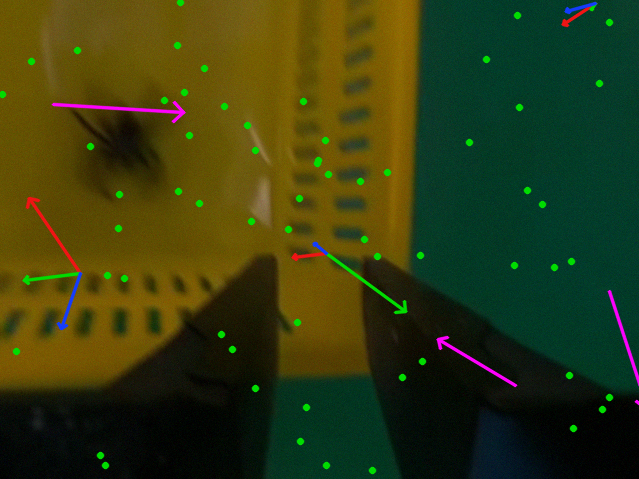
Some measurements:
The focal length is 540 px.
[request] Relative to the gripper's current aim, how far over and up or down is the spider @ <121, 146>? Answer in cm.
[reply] Left: 5.2 centimetres; up: 1.6 centimetres.
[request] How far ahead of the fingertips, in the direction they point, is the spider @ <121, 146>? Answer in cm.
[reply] 4.6 centimetres.
